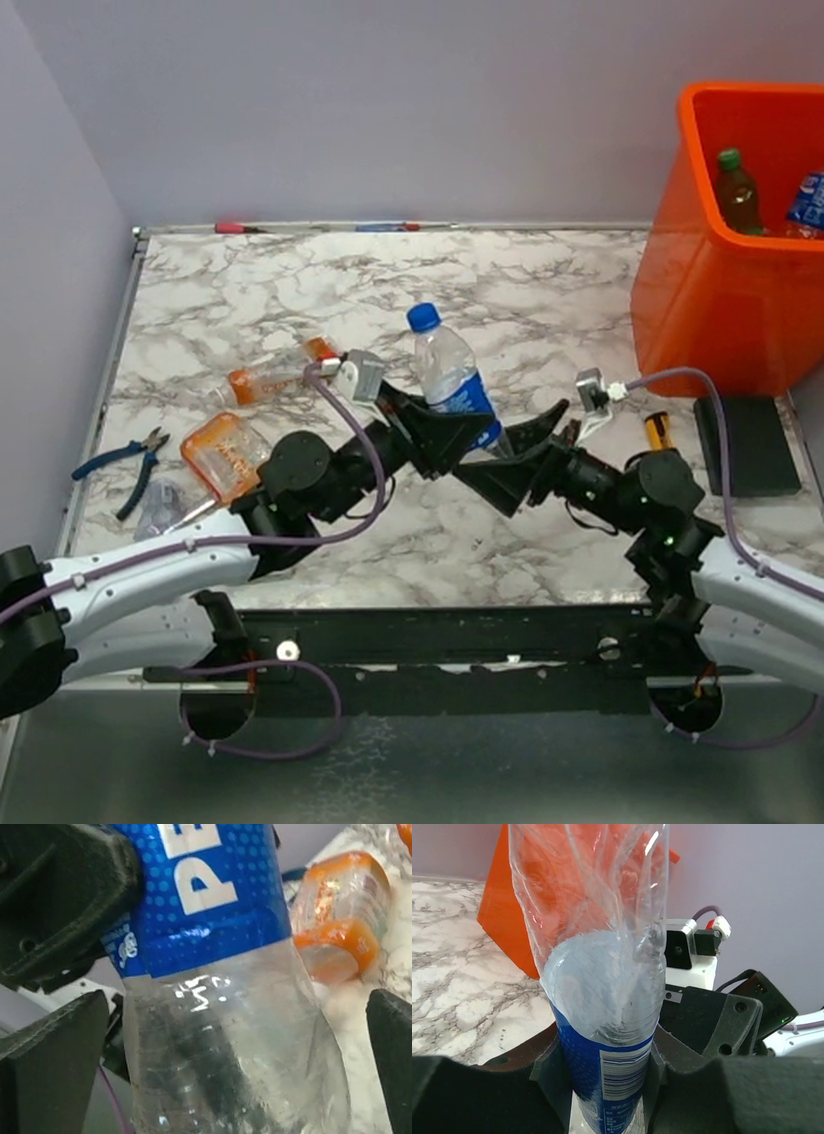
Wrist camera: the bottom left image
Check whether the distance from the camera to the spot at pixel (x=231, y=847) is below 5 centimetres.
nope

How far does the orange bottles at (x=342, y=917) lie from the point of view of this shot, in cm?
45.7

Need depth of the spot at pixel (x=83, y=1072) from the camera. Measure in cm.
13.6

